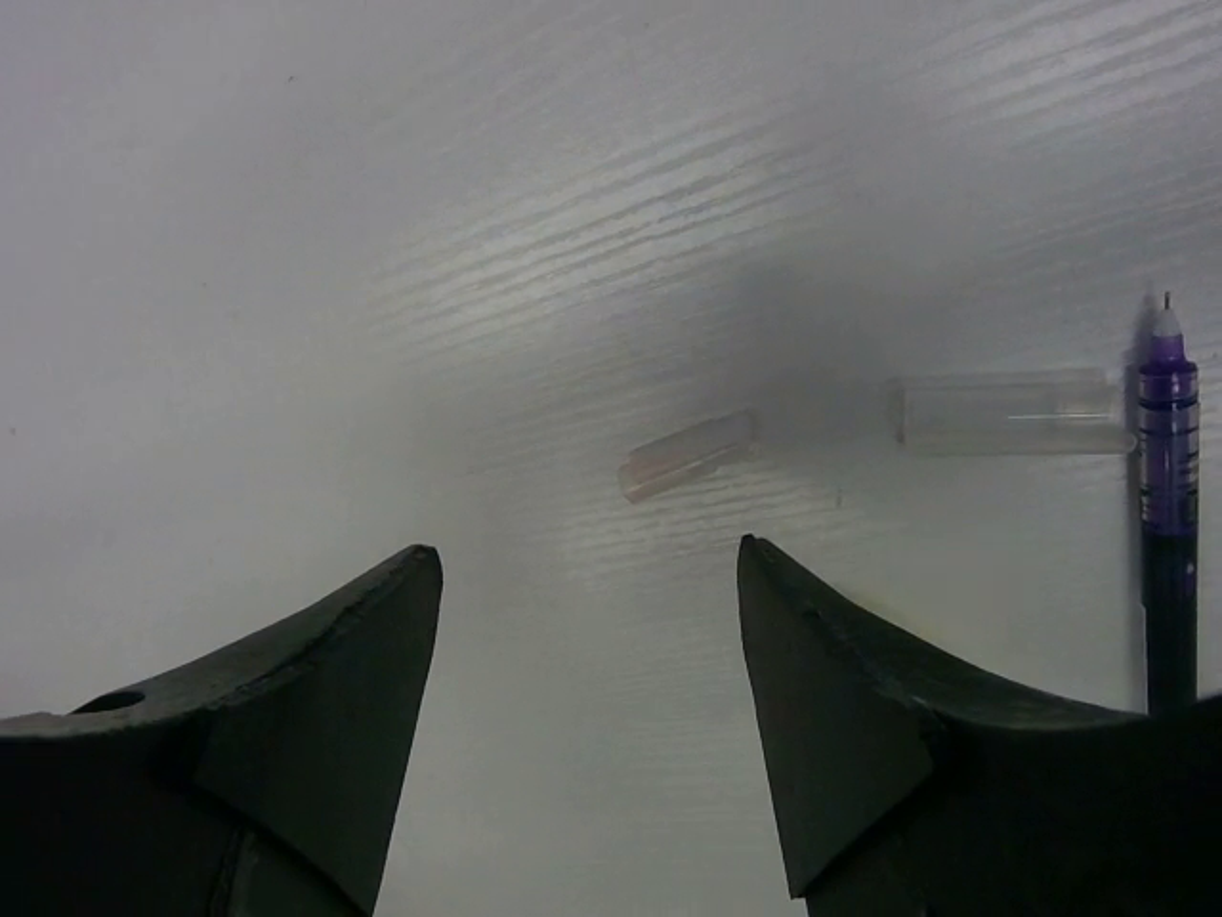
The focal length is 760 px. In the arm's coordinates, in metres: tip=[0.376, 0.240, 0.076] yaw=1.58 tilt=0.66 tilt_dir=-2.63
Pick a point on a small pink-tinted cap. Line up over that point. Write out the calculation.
Small pink-tinted cap: at (688, 453)
Going straight down, the gripper lands at: (658, 489)
Offset right in the picture: about 0.007 m
Offset up in the picture: about 0.011 m
Picture right, in the arm's axes = (cos(yaw), sin(yaw)) = (cos(1.58), sin(1.58)) = (-0.009, 1.000)
Picture up, in the arm's axes = (-sin(yaw), cos(yaw)) = (-1.000, -0.009)
Move = offset right * picture right + offset up * picture up = 0.007 * (-0.009, 1.000) + 0.011 * (-1.000, -0.009) = (-0.011, 0.007) m
New position = tip + move = (0.376, 0.240) + (-0.011, 0.007) = (0.365, 0.247) m
Length of the move = sqrt((-0.011)^2 + 0.007^2) = 0.013 m
Lined up already (within 0.02 m)? 0.013 < 0.02, so yes
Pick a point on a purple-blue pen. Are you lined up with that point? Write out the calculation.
Purple-blue pen: at (1165, 514)
Going straight down, the gripper lands at: (658, 489)
Offset right in the picture: about 0.107 m
Offset up in the picture: about 0.007 m (measured parallel to the ground, though from here the point appears below the landing spot)
Picture right, in the arm's axes = (cos(yaw), sin(yaw)) = (cos(1.58), sin(1.58)) = (-0.009, 1.000)
Picture up, in the arm's axes = (-sin(yaw), cos(yaw)) = (-1.000, -0.009)
Move = offset right * picture right + offset up * picture up = 0.107 * (-0.009, 1.000) + 0.007 * (-1.000, -0.009) = (-0.008, 0.107) m
New position = tip + move = (0.376, 0.240) + (-0.008, 0.107) = (0.368, 0.347) m
Length of the move = sqrt((-0.008)^2 + 0.107^2) = 0.107 m
Lined up (within 0.02 m)? 0.107 >= 0.02, so no
